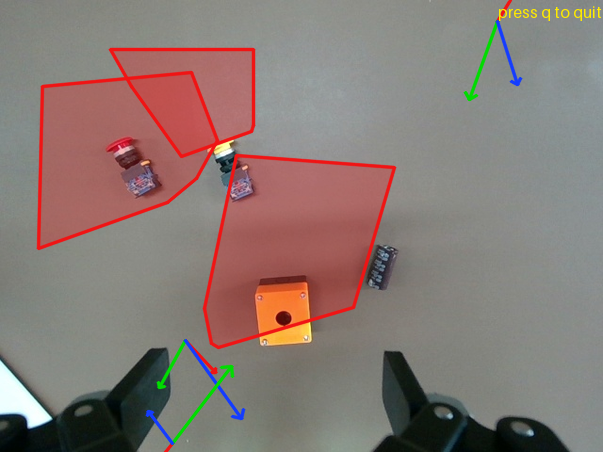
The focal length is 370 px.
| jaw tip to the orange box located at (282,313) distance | 13.8 inches. |
